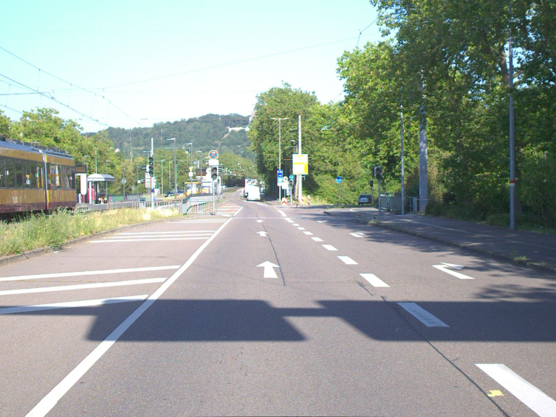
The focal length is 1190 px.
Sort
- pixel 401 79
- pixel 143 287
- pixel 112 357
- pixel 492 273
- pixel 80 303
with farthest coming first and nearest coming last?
pixel 401 79 → pixel 492 273 → pixel 143 287 → pixel 80 303 → pixel 112 357

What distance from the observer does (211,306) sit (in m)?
15.8

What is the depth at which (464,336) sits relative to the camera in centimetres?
1271

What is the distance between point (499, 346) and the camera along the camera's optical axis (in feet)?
39.2

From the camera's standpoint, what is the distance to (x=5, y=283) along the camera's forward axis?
19149 mm

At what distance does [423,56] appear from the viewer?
46.4 meters

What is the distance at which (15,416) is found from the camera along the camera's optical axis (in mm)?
7847

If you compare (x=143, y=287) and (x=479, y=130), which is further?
(x=479, y=130)

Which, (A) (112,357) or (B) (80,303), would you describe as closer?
(A) (112,357)

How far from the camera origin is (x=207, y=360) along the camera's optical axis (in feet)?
35.3

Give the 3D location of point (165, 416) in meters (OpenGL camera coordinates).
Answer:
(-0.75, -1.38, -7.98)

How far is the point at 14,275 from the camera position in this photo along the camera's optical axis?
20.3 m

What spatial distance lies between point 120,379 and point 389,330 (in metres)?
4.43

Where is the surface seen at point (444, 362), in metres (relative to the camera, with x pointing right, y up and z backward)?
(1.51, -1.40, -10.83)

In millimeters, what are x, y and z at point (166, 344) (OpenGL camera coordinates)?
(-1101, -1336, -11817)

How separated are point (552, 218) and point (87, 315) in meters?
31.4

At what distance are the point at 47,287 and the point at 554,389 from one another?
1049cm

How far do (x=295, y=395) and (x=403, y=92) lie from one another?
4634cm

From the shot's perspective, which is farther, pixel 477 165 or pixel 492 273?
pixel 477 165

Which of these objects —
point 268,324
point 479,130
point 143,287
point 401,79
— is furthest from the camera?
point 479,130

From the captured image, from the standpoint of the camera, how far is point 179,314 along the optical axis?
14.6 meters

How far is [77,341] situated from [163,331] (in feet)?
3.90

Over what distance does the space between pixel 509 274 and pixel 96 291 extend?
29.8ft
